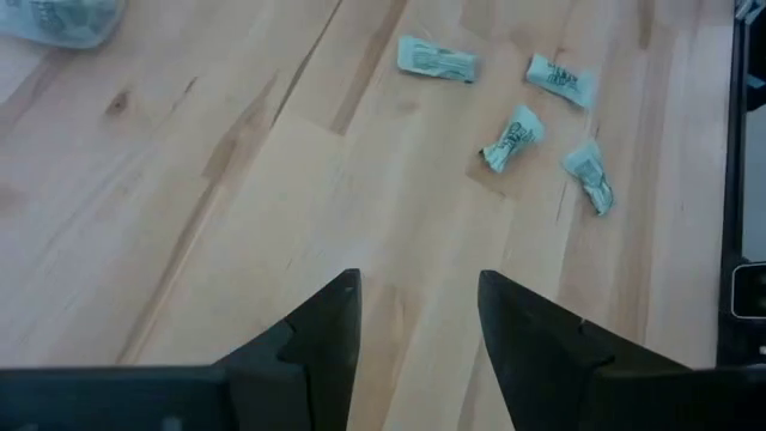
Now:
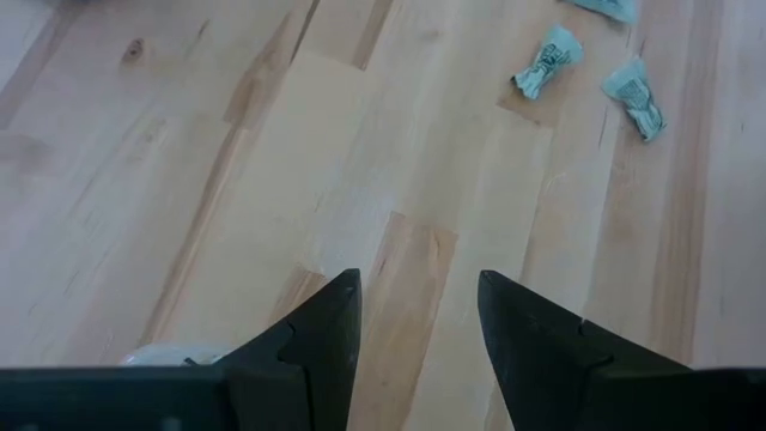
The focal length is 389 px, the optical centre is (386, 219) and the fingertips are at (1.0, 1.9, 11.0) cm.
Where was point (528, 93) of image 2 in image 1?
[494, 166]
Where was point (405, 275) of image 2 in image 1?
[371, 336]
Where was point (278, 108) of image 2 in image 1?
[257, 167]
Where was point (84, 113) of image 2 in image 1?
[62, 161]
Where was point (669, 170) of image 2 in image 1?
[619, 244]
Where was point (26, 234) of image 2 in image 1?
out of view
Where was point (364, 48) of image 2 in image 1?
[344, 115]
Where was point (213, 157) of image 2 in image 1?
[189, 212]
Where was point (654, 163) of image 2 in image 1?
[605, 237]
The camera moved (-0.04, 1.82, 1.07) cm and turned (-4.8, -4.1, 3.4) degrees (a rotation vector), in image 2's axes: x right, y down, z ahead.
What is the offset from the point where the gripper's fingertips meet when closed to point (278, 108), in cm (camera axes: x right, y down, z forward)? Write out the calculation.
Same point in image 1: (257, 167)
Lens distortion: small
Corrected for the turn = (257, 167) rotated by (4.8, 4.1, -3.4) degrees = (282, 142)
Parallax in y = 142 − 108 = 34 px
Pixels from centre = 142 − 219 = -77 px
Depth = (focal length × move down − pixels from centre × move ahead) / parallax = (389 × 1.82 − (-77) × 1.07) / 34 = (707.98 − (-82.39)) / 34 = 790.37 / 34 = 23.2 cm
Right of the camera = (x − centre x) × depth / focal length = (278 − 386) × 23.2 / 389 = -6.4 cm
Down from the camera = (y − centre y) × depth / focal length = (108 − 219) × 23.2 / 389 = -6.6 cm
From the fingertips = (right, down, depth) − fingertips = (-6.4, -6.6, 23.2) − (1.0, 1.9, 11.0) = (-7.4, -8.5, 12.2) cm
Between the fingers? no
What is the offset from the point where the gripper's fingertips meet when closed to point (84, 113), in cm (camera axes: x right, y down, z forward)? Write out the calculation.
Same point in image 1: (62, 161)
Lens distortion: small
Corrected for the turn = (62, 161) rotated by (4.8, 4.1, -3.4) degrees = (99, 149)
Parallax in y = 149 − 113 = 36 px
Pixels from centre = 149 − 219 = -70 px
Depth = (focal length × move down − pixels from centre × move ahead) / parallax = (389 × 1.82 − (-70) × 1.07) / 36 = (707.98 − (-74.9)) / 36 = 782.88 / 36 = 21.7 cm
Right of the camera ≈ -17.1 cm
Down from the camera ≈ -6.0 cm
From the fingertips = (right, down, depth) − fingertips = (-17.1, -6.0, 21.7) − (1.0, 1.9, 11.0) = (-18.1, -7.9, 10.7) cm
Between the fingers? no
